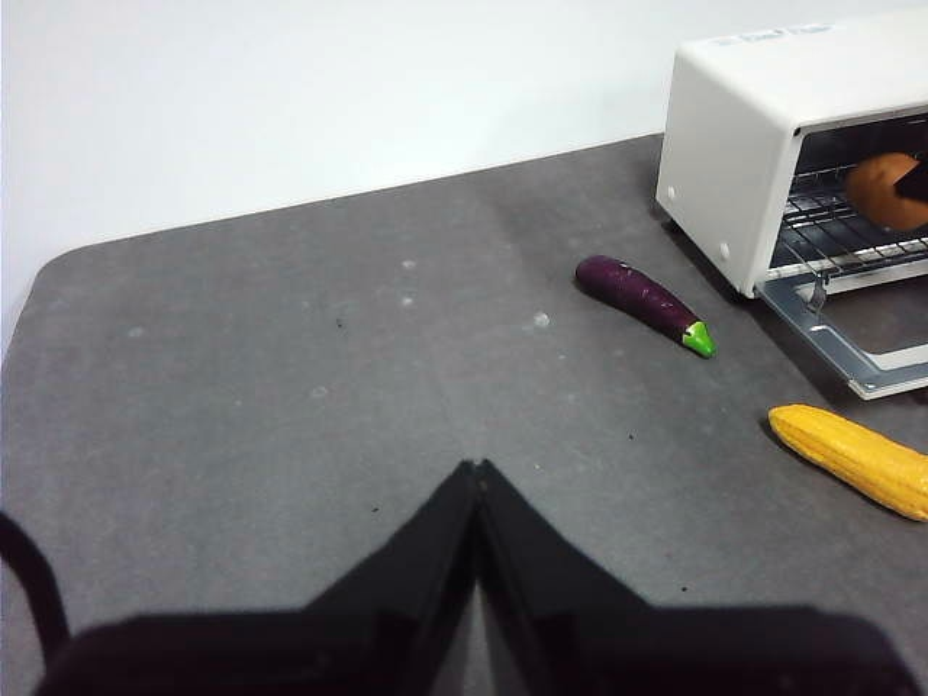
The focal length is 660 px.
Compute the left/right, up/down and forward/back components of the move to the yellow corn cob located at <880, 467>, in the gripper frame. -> 28.2 cm to the right, 16.8 cm down, 29.9 cm forward.
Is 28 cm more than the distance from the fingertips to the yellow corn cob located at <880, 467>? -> No.
